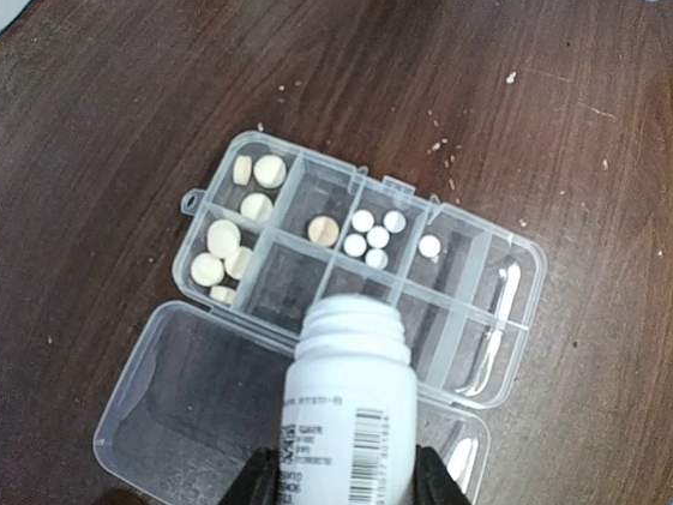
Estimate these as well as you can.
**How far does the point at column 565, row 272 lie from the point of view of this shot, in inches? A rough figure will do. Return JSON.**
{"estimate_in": 6}

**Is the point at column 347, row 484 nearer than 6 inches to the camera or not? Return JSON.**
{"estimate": true}

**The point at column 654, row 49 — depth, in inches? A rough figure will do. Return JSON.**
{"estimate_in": 8}

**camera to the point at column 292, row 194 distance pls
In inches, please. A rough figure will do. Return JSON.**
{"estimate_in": 6}

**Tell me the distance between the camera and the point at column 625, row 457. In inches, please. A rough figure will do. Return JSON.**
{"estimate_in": 6}

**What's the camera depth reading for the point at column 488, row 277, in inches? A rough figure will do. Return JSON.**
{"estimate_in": 6}

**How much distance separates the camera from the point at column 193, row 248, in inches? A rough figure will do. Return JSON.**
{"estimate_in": 6}

